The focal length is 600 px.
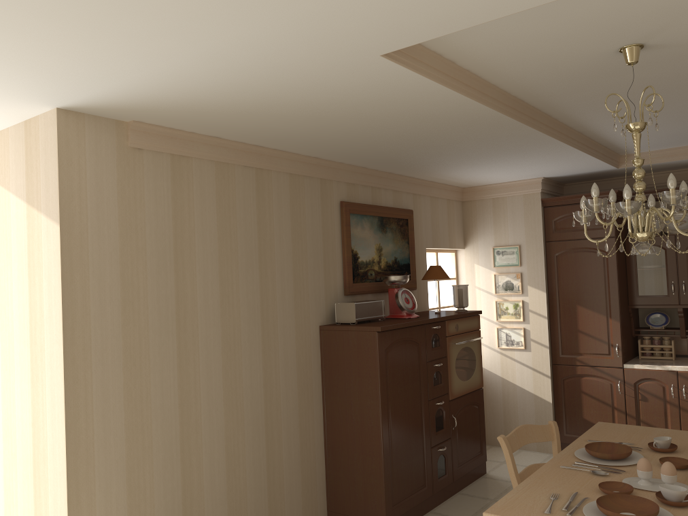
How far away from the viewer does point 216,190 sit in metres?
3.47

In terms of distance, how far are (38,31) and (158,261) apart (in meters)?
1.41

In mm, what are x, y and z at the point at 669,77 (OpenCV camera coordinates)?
(1630, -906, 3017)

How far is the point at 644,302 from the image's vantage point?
5.27 m

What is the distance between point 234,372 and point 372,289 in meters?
1.45

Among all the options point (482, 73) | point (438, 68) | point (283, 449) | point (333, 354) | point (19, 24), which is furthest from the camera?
point (333, 354)

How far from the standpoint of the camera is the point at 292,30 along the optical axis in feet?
6.60

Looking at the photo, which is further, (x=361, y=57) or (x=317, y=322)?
(x=317, y=322)

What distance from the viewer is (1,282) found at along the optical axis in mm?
3095

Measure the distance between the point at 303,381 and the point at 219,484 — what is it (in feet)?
2.84

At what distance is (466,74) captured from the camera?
9.19 ft

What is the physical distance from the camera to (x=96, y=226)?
9.43 ft

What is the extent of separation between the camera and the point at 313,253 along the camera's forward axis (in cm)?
413

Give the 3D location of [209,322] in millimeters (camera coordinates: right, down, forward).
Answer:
(-753, 362, 3382)

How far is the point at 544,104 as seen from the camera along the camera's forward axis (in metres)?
3.42

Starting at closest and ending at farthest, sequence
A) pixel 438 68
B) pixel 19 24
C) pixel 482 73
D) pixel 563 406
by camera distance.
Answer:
pixel 19 24
pixel 438 68
pixel 482 73
pixel 563 406

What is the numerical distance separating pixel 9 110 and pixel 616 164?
449 centimetres

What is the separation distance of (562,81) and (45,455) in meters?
3.08

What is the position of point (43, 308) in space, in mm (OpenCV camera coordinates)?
(-1408, 239, 2825)

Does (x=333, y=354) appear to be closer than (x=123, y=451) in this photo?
No

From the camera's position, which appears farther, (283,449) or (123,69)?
(283,449)

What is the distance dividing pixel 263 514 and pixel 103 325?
1581 millimetres

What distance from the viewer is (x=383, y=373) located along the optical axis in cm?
386
